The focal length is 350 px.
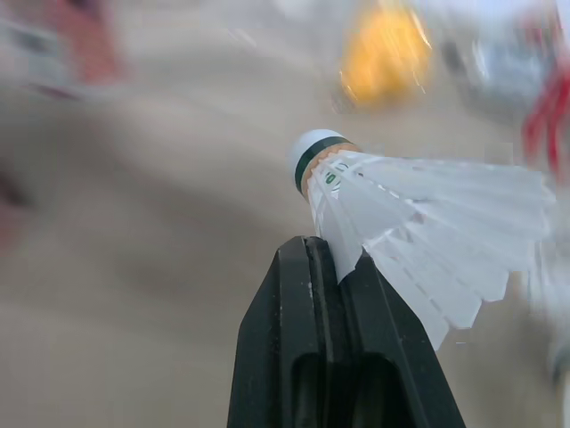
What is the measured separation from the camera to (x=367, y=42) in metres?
0.286

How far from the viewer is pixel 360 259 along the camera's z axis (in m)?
0.074

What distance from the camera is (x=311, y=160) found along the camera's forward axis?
0.117 m

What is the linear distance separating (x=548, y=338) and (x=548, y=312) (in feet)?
0.051

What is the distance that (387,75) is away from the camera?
285mm

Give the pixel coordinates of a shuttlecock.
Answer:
[401, 209]

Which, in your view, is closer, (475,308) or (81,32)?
(475,308)

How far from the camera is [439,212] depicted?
0.107 meters

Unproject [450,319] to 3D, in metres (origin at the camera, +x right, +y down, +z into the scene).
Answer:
(0.050, 0.032, 0.106)

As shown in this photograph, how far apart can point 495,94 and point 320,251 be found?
0.325m

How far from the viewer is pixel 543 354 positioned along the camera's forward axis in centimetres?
16.5

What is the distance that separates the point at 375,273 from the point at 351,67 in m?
0.262

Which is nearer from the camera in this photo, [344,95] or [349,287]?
[349,287]

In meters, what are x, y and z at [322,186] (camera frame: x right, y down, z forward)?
(0.011, -0.008, 0.106)

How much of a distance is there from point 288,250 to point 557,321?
0.588 feet

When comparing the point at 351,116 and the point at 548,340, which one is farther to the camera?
the point at 351,116

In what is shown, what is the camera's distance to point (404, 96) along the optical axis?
305 mm

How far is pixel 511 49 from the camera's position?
308mm
